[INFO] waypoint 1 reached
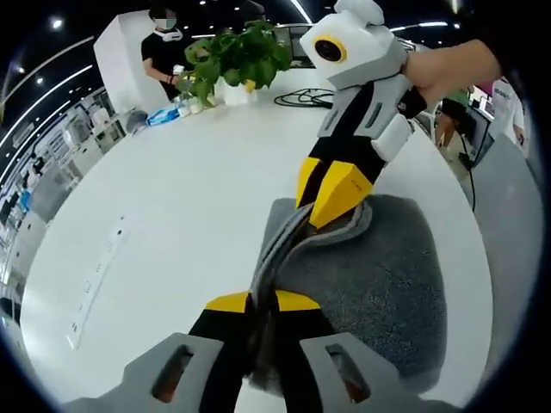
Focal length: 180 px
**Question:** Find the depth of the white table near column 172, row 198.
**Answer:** About 25.9 cm.

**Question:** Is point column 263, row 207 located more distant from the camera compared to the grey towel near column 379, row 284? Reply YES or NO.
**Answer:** YES

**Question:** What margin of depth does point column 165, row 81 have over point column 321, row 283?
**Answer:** 74.9 cm.

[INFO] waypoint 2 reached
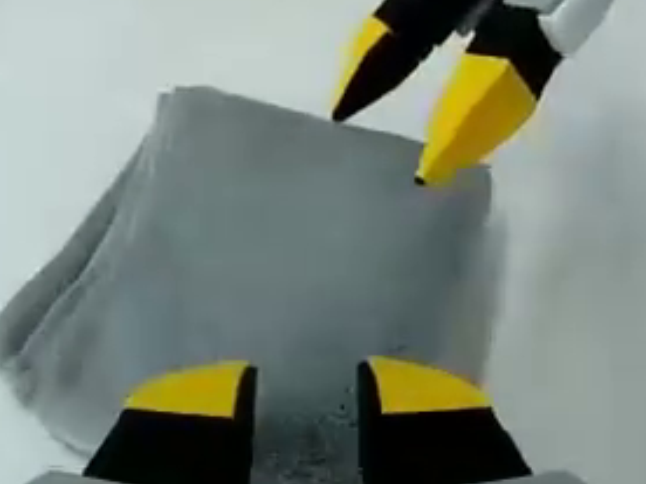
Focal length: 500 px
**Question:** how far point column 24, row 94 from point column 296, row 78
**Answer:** Approximately 23.9 cm.

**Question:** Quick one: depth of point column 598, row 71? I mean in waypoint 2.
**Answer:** Close to 32.8 cm.

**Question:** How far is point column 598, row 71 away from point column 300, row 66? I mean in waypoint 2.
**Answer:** ~23.4 cm

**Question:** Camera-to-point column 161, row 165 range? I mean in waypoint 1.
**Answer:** Estimated at 33.7 cm.

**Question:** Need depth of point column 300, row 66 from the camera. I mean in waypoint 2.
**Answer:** The camera is 34.8 cm from point column 300, row 66.

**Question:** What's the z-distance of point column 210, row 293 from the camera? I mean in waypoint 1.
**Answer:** It's 15.8 cm away.

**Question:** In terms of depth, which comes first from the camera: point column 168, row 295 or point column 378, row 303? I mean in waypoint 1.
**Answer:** Point column 378, row 303 is in front.

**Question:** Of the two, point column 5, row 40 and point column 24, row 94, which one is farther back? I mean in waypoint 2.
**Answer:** Looks like point column 5, row 40.

